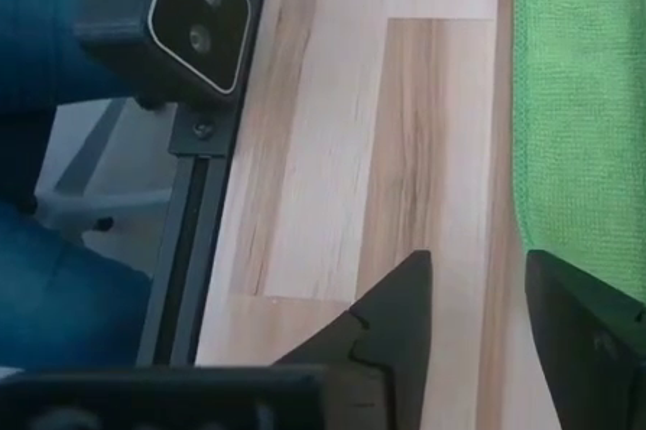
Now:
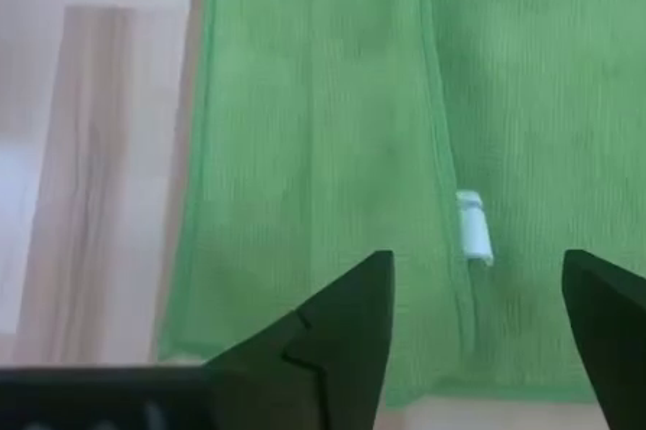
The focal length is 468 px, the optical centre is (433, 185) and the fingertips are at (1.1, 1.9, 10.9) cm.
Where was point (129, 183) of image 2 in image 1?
[453, 162]
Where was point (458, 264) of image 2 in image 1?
out of view
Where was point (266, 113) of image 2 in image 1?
[583, 107]
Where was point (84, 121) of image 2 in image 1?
[408, 107]
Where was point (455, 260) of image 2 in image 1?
out of view
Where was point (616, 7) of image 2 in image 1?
out of view
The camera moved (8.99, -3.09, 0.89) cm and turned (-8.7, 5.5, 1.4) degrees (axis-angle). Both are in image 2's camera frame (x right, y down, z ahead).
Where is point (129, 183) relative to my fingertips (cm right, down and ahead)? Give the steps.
In image 1: (453, 162)
Lens distortion: small
Without the rotation = (453, 162) rotated by (8.7, -5.5, -1.4) degrees = (406, 90)
Shift in x = 406 - 129 = 277 px
Pixels from centre = 406 - 433 = -27 px
Depth = (focal length * move right - pixels from centre * move ahead) / shift = (468 * 8.99 - (-27) * 0.89) / 277 = (4207.32 - (-24.03)) / 277 = 4231.35 / 277 = 15.3 cm
Right of the camera ≈ -10.1 cm
Down from the camera ≈ 0.0 cm
From the fingertips = (right, down, depth) - fingertips = (-10.1, 0.0, 15.3) - (1.1, 1.9, 10.9) = (-11.2, -1.9, 4.4) cm
Between the fingers? no
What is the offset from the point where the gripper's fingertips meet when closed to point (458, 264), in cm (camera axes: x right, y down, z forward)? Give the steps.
In image 1: out of view, so can't triangulate
Depth ≈ 14.6 cm
Right of the camera = (x - centre x) * depth / focal length = (458 - 433) * 14.6 / 468 = 0.8 cm
Down from the camera = (y - centre y) * depth / focal length = (264 - 185) * 14.6 / 468 = 2.5 cm
From the fingertips = (right, down, depth) - fingertips = (0.8, 2.5, 14.6) - (1.1, 1.9, 10.9) = (-0.3, 0.6, 3.7) cm
Between the fingers? no
